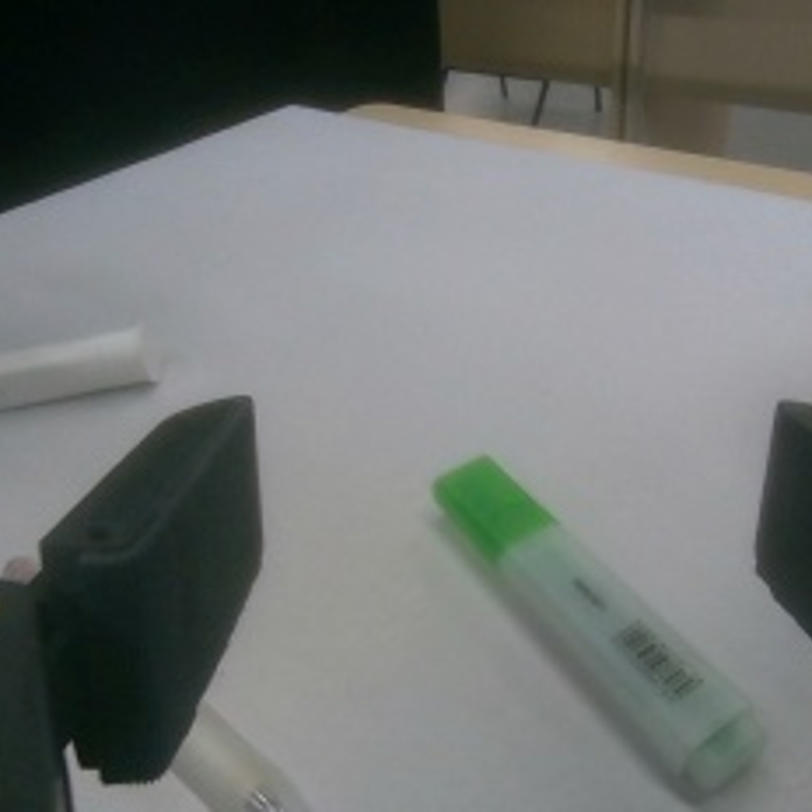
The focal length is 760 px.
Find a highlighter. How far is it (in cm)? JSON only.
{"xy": [670, 694], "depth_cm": 18.4}
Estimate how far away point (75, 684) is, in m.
0.066
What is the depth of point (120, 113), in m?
0.976
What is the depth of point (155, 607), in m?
0.067
